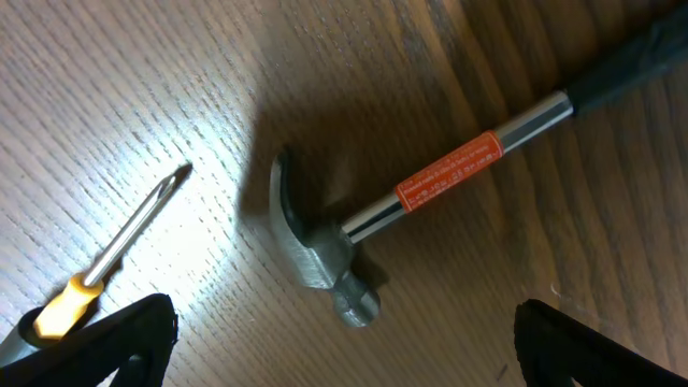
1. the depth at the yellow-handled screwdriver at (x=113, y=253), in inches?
4.7
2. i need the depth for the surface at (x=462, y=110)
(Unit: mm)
114
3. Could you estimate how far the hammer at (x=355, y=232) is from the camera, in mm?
113
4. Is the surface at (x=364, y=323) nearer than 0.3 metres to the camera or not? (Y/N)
Y
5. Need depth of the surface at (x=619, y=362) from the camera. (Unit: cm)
6.2
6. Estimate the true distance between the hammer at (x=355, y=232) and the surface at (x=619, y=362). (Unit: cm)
7.1
